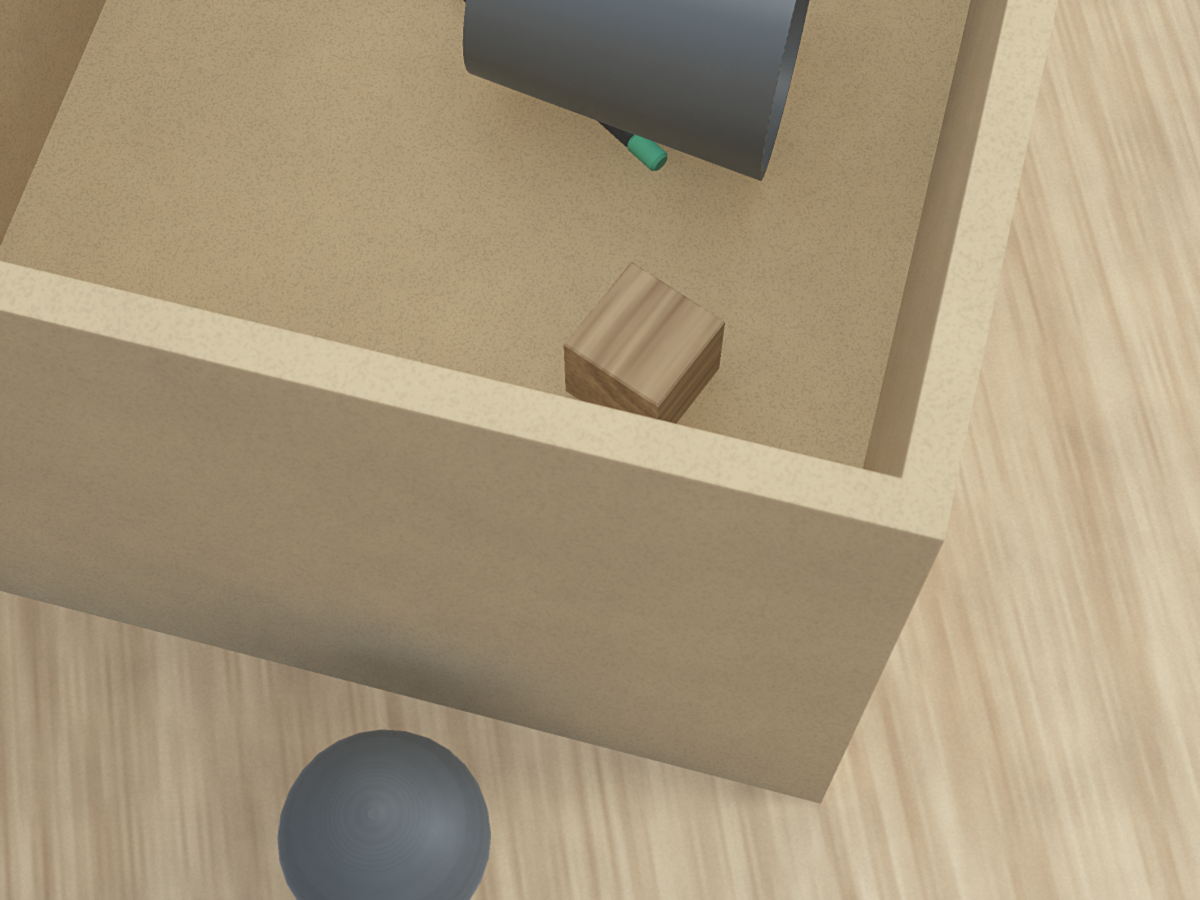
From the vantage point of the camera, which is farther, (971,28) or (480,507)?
(971,28)

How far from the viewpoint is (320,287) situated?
0.619 meters

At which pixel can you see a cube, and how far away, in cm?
[643, 349], 57.3 cm

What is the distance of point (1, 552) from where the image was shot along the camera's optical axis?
542 mm

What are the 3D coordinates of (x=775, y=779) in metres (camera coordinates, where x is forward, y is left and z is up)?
(0.547, -0.049, -0.092)

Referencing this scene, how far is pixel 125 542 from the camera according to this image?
499 millimetres

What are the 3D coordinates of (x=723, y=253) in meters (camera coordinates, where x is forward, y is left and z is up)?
(0.623, -0.039, 0.062)

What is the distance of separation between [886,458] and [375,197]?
0.245 m

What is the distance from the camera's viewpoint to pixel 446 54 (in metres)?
0.652

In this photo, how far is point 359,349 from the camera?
370 mm

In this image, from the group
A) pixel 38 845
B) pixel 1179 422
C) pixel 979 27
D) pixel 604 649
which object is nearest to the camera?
pixel 604 649

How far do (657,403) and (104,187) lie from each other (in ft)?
0.660

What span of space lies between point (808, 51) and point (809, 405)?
0.421 ft

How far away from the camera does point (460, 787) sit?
0.515 metres

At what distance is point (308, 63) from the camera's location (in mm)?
650

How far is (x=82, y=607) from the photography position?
22.66 inches

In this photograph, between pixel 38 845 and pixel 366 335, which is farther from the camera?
pixel 366 335

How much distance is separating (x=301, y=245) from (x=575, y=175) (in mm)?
90
